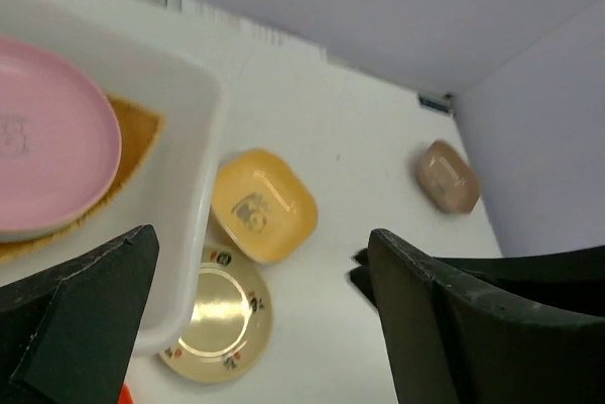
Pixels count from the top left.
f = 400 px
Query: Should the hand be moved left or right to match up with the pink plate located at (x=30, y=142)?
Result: Left.
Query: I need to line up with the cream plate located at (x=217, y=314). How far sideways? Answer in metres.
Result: Left: 0.062 metres.
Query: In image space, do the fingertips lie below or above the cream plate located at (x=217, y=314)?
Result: Above.
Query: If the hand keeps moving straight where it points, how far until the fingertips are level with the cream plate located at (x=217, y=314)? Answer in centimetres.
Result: 9.9 centimetres.
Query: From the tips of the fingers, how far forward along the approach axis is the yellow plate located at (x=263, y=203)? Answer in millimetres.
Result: 259 millimetres.
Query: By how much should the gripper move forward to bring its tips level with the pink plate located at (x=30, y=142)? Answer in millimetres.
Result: 189 millimetres.
